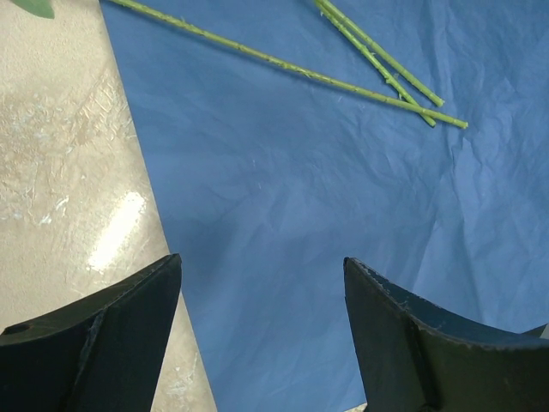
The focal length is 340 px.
From where this photo was taken, how far away is the spot at (x=324, y=101)? No need to be exact. Roughly 0.28 m.
From where this photo was taken, how far away is the spot at (x=228, y=64)? No need to be exact. Roughly 0.26 m.
From where this photo was taken, how far away is the spot at (x=141, y=92)? No need to be exact. Roughly 0.23 m.
From where this photo was taken, how far away is the spot at (x=42, y=172)? No need to be exact. Roughly 0.24 m.
From where this photo was taken, how far away is the spot at (x=459, y=278)? No need to be exact. Roughly 0.33 m.
From where this photo was taken, how far away is the spot at (x=144, y=384)? No need to be exact. Roughly 0.11 m.
